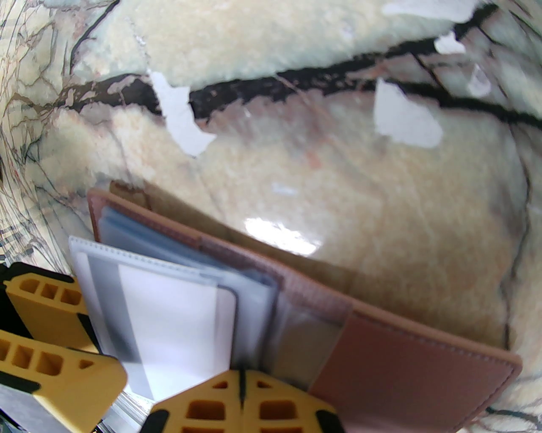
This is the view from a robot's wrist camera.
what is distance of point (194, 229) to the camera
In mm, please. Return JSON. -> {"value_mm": 84}
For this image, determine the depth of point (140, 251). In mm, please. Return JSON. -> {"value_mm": 83}
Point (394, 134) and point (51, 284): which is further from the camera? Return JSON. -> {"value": "point (51, 284)"}
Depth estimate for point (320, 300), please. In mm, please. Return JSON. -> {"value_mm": 63}
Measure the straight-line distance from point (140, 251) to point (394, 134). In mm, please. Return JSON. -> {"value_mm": 75}
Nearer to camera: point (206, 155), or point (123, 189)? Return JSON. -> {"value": "point (206, 155)"}
